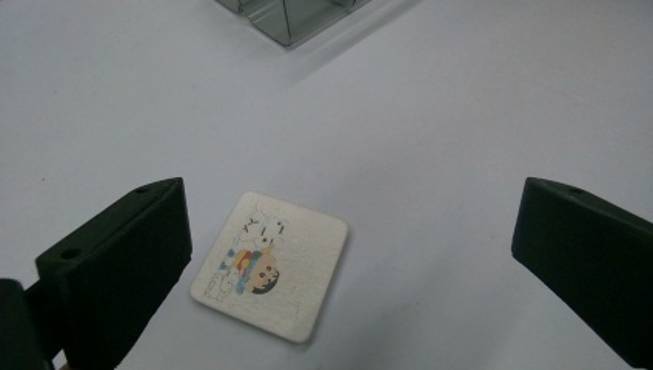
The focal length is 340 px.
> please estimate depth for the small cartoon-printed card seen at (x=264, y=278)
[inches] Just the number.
5.9
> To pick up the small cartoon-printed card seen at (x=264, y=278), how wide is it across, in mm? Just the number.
56
